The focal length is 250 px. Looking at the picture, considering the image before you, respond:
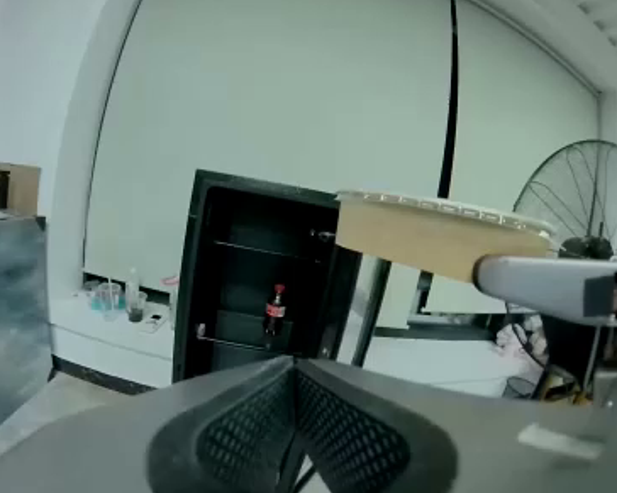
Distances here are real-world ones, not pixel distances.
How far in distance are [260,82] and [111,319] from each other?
1.29m

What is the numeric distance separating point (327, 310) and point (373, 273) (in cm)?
35.2

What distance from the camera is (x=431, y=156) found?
1.21 m

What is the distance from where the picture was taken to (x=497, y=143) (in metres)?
1.23

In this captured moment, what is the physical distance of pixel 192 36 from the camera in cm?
93.7

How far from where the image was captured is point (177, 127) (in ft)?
3.32

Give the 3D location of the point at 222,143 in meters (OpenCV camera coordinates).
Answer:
(-0.381, -0.467, 1.055)

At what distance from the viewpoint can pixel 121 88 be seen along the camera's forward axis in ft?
3.05

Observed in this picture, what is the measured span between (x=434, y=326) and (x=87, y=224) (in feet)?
7.08

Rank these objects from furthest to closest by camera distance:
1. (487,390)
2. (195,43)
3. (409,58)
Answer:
1. (487,390)
2. (409,58)
3. (195,43)

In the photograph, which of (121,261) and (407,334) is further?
(407,334)

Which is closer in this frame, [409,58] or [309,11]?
[309,11]

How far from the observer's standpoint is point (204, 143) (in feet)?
3.42

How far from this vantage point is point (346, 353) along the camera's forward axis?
934mm

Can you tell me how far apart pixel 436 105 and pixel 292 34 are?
81.1 cm

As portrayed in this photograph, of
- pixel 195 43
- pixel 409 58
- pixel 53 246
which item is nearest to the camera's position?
pixel 53 246

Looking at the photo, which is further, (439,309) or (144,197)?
(439,309)

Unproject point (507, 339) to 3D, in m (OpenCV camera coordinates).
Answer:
(1.329, 0.626, 1.452)

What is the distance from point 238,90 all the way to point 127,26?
29.40 inches

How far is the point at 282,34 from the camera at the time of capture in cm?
100.1

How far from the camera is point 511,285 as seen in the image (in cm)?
13.4

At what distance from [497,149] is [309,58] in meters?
1.13

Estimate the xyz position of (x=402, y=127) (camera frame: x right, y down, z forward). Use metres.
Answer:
(0.471, -0.578, 1.160)
